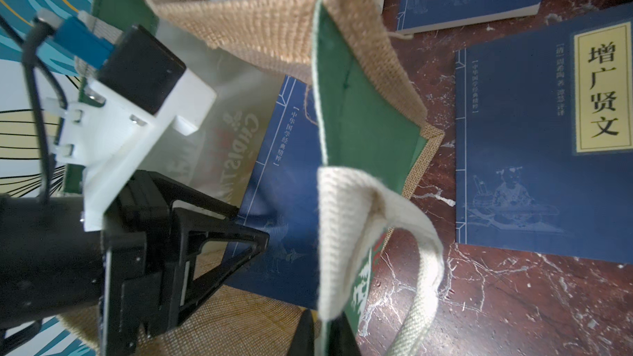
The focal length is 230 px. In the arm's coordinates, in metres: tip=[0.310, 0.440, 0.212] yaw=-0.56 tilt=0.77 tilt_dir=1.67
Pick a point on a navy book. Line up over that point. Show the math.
Navy book: pixel (557, 114)
Spot straight below the gripper: (412, 255)
Error right in the picture ≈ 0.125 m
Error up in the picture ≈ 0.122 m
Picture right, in the arm's axes = (cos(yaw), sin(yaw)) = (cos(-0.56), sin(-0.56)) = (0.847, -0.531)
Picture up, in the arm's axes = (-sin(yaw), cos(yaw)) = (0.531, 0.847)
Move = error right * picture right + error up * picture up = 0.125 * (0.847, -0.531) + 0.122 * (0.531, 0.847) = (0.171, 0.037) m
Goal = tip + move = (0.310, 0.440) + (0.171, 0.037) = (0.481, 0.477) m
Distance to move = sqrt(0.171^2 + 0.037^2) = 0.175 m
Lined up already (within 0.02 m)? 0.175 >= 0.02, so no
